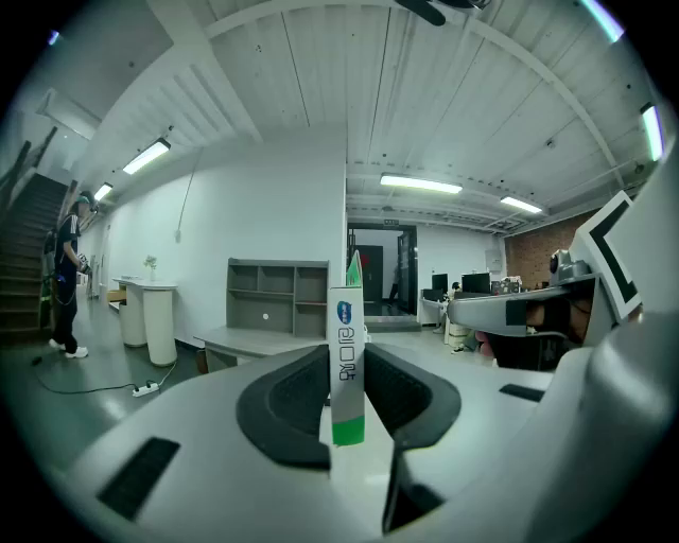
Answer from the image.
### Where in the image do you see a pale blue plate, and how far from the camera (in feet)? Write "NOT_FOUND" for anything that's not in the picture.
NOT_FOUND

### Which is closer to the camera if you compare the box at (346, 351) and point (204, 290)? Write "NOT_FOUND" for anything that's not in the picture.
the box at (346, 351)

### From the camera, how far is point (312, 276), in feet?
4.1 feet

